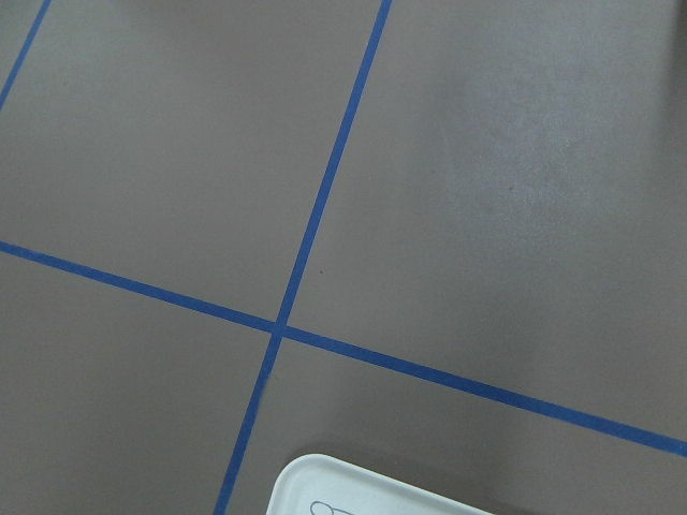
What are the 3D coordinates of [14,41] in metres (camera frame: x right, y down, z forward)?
(-0.383, -0.250, 0.572)

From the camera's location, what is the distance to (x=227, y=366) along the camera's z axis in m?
0.425

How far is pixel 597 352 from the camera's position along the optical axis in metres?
0.371

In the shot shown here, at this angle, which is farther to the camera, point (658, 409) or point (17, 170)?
point (17, 170)

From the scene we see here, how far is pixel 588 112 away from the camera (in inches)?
16.40

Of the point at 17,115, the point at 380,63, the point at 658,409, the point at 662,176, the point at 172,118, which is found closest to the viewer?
the point at 658,409

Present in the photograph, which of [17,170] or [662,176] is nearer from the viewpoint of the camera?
[662,176]

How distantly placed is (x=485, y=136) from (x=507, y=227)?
84 millimetres

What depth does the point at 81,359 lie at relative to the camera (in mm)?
455

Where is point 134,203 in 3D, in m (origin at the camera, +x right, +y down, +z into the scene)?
(-0.204, -0.051, 0.484)

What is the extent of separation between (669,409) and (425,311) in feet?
0.607

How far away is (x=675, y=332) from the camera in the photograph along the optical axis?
363 mm

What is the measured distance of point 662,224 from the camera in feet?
1.257

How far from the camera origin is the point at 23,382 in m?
0.461

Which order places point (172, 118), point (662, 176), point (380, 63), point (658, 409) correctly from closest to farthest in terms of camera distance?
point (658, 409)
point (662, 176)
point (380, 63)
point (172, 118)

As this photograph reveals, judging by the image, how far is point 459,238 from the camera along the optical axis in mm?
412

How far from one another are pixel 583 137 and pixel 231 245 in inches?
12.50

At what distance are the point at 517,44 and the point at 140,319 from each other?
423 millimetres

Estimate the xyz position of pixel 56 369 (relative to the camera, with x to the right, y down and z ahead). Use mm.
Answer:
(-266, 106, 457)

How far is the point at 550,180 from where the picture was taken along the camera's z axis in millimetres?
409

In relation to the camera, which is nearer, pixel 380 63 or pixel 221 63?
pixel 380 63

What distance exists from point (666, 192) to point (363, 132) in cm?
25.3

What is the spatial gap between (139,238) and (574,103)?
412 millimetres
